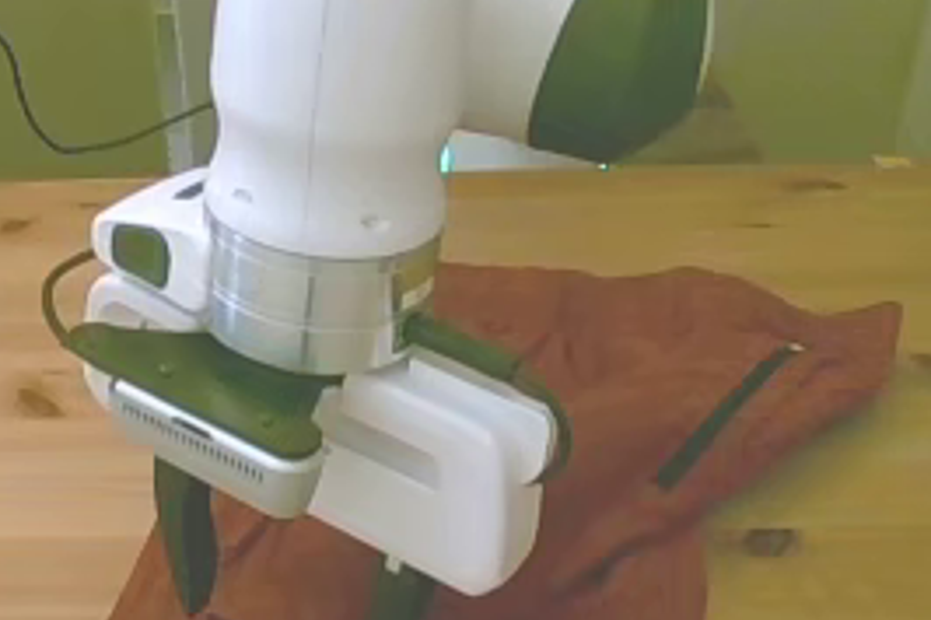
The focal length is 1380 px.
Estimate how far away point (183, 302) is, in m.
0.504
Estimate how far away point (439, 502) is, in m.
0.494
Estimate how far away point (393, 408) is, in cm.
48.9
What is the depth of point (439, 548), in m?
0.501
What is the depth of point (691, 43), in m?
0.498
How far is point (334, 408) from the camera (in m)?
0.511
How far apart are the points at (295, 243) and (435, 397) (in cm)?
7.5
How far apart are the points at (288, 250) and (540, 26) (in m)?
0.124
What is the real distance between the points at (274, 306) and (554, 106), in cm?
12.9
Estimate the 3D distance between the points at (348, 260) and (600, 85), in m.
0.116
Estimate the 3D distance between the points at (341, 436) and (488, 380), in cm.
6.6
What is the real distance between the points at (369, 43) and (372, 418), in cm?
14.3
